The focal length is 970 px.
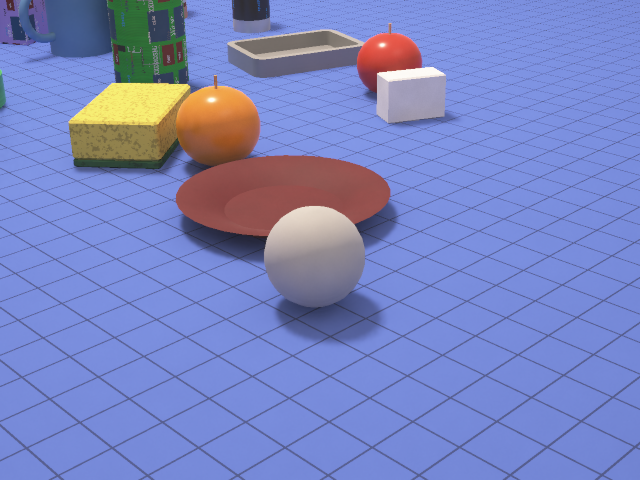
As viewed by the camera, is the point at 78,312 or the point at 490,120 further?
the point at 490,120

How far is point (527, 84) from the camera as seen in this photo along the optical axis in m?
0.955

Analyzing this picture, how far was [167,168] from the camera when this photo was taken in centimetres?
75.7

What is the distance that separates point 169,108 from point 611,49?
545mm

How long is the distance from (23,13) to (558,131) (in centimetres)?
58.5

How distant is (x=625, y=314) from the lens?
53.7 centimetres

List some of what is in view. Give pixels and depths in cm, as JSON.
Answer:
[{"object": "block", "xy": [411, 95], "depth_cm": 84.4}, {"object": "tray", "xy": [292, 46], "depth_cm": 108.5}]

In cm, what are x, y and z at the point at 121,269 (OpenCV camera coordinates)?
(-12.2, 1.8, 59.8)

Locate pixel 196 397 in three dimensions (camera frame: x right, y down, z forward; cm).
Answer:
(-6.0, 7.6, 47.0)

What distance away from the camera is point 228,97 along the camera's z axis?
0.731 metres

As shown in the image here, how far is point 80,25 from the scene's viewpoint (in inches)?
41.97

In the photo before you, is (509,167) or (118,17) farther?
(118,17)

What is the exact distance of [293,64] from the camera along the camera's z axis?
1.000 meters

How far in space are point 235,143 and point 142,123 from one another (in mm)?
75

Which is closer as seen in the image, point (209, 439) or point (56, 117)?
point (209, 439)

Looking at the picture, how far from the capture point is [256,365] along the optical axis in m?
0.495

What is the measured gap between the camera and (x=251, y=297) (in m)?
0.562

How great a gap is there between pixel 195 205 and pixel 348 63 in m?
0.423
